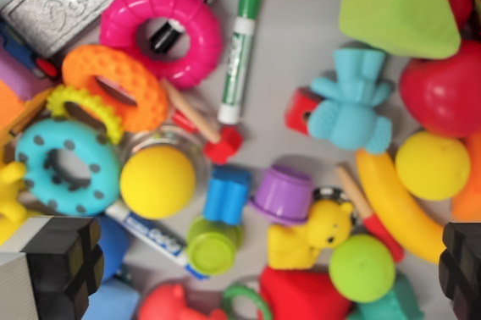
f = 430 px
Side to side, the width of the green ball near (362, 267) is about 6.0 centimeters.
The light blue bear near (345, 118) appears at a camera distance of 35.9 centimeters.
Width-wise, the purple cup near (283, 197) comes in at 4.7 centimeters.
